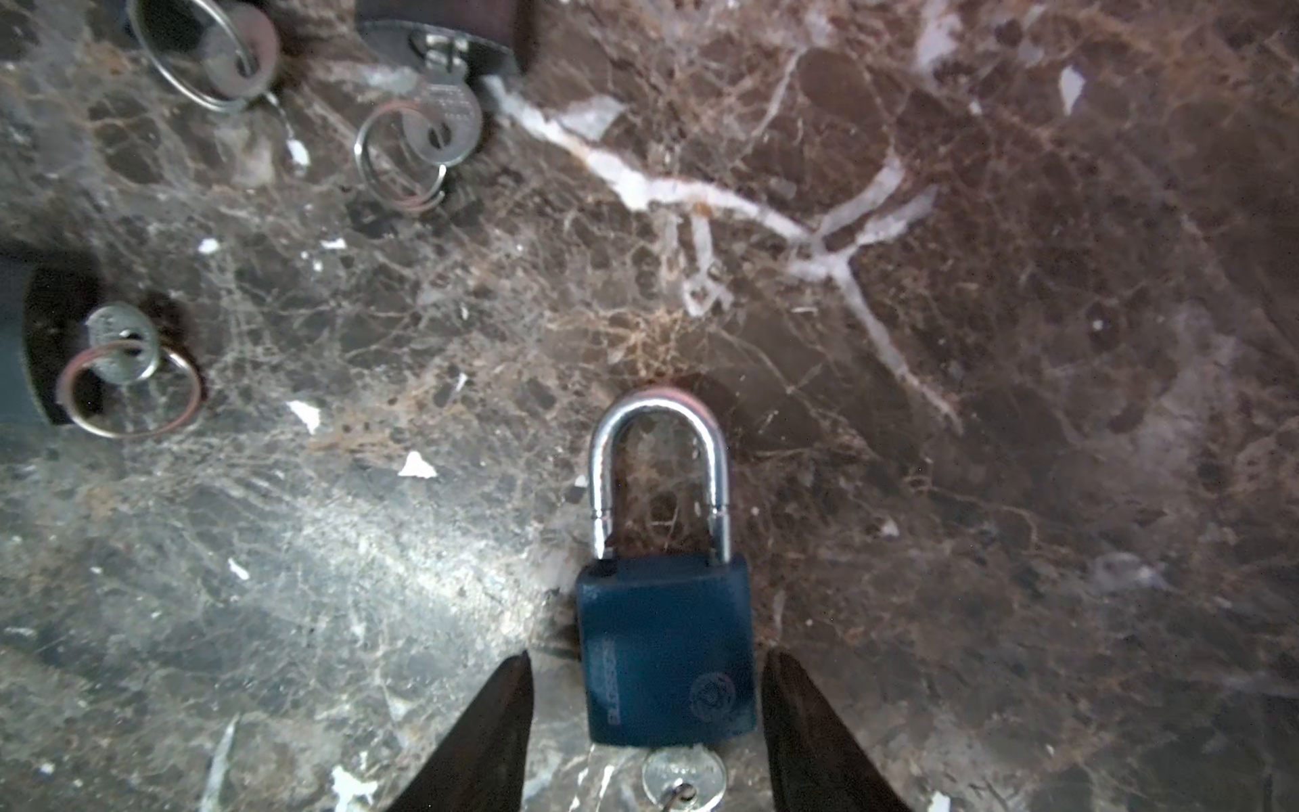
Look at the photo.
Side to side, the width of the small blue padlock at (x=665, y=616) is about 3.6cm.
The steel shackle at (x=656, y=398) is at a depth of 9.9cm.
